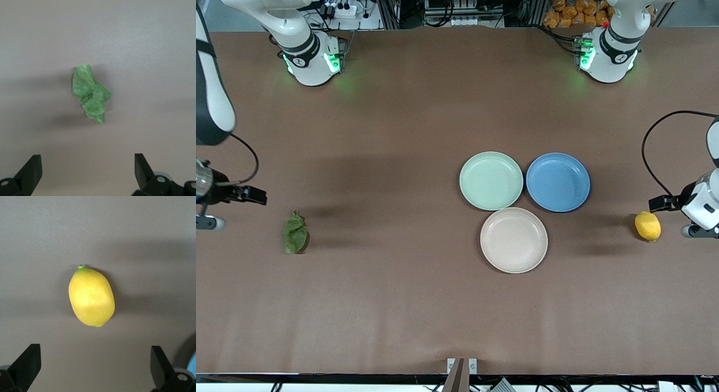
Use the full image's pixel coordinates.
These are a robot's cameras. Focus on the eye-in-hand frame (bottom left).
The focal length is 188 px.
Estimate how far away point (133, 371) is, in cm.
34.1
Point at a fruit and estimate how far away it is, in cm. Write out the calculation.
Location: (91, 296)
Edge pixels: (80, 265), (101, 326)
Apparent size = √((101 - 80)² + (326 - 265)²) = 65 px
Physical size ≈ 9.4 cm
Depth = focal length × physical size / apparent size = 188 × 9.4 / 65 = 27.2 cm
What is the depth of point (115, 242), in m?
0.286
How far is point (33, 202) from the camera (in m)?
0.272
